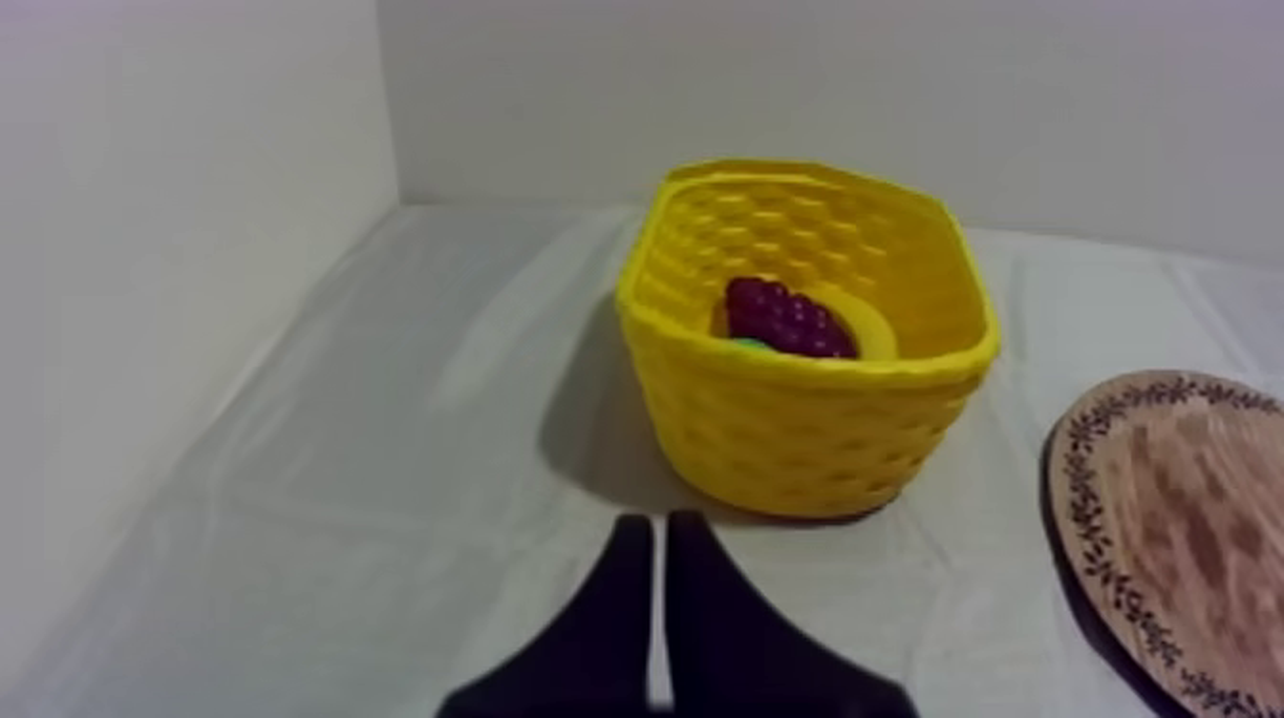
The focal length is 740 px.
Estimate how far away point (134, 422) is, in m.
0.371
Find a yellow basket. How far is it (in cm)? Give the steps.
Position in the image: (799, 434)
Edge pixels: (619, 280), (966, 395)
Apparent size = √((966 - 619)² + (395 - 280)²) = 366 px
Physical size ≈ 16.8 cm
Depth = focal length × physical size / apparent size = 740 × 16.8 / 366 = 34.0 cm
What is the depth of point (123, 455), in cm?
36.1
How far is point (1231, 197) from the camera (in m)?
0.563
